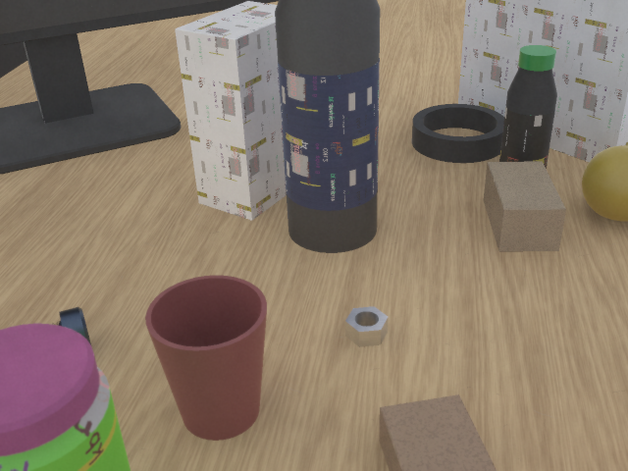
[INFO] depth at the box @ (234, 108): 58.0 cm.
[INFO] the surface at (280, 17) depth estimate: 50.3 cm.
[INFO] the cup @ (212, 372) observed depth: 38.2 cm.
